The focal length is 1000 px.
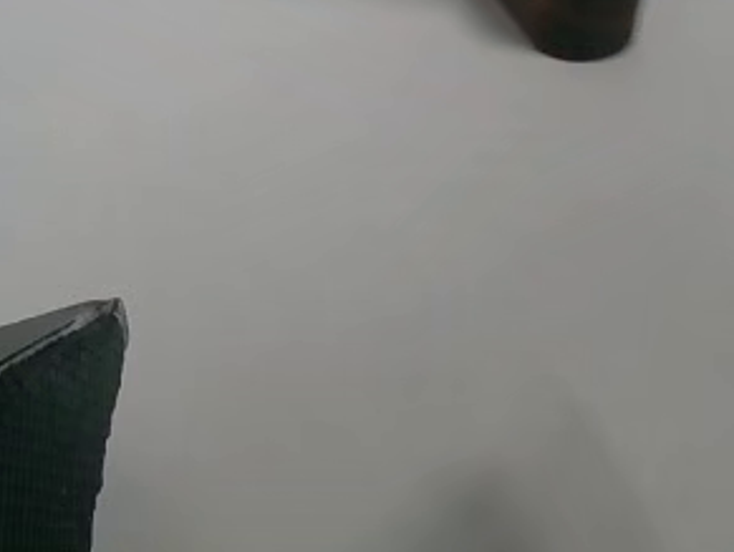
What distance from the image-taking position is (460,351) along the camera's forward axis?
0.496 feet

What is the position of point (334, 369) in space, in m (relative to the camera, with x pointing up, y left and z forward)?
(-0.014, 0.005, 0.148)

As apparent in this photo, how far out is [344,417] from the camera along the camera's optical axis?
14.2 centimetres

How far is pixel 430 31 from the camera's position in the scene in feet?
0.70

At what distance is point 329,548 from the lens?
128 millimetres

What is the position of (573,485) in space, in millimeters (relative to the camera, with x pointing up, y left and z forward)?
(-28, -28, 135)

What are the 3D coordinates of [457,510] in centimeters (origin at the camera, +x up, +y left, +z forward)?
(-3.1, -1.2, 13.3)

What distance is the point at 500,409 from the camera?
144 mm

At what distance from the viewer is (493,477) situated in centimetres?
13.7

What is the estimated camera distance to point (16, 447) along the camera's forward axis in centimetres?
7.6

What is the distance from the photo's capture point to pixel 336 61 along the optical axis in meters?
0.20

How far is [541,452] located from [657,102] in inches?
3.48

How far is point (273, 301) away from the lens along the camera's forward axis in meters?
0.16
